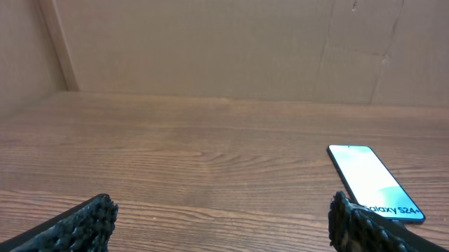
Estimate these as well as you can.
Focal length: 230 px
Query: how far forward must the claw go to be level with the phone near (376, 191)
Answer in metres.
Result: 0.18 m.
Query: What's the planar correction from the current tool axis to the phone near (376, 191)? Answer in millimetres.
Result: Right: 214 mm; down: 150 mm.
